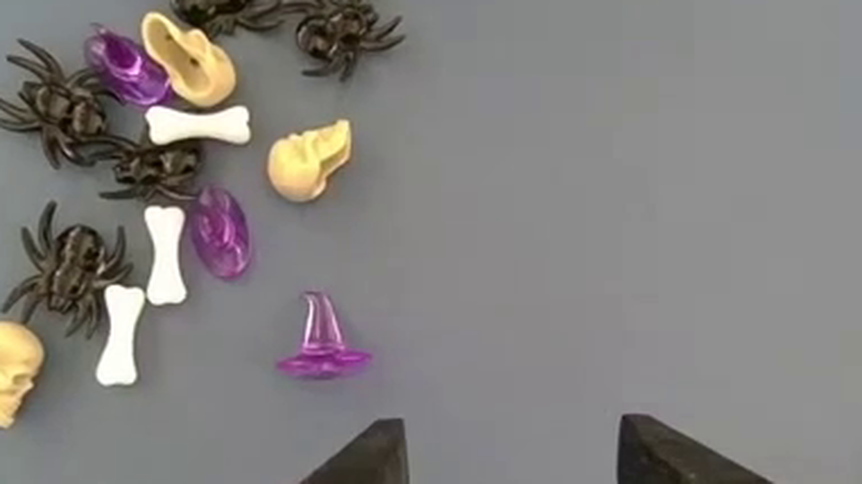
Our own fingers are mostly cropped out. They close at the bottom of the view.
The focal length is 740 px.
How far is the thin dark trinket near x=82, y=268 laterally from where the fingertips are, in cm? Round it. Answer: 10 to the left
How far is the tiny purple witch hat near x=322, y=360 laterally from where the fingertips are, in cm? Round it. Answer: 4 to the left
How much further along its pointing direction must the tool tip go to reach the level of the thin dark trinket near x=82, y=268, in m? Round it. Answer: 0.08
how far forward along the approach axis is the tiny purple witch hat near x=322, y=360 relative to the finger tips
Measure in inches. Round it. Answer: 3
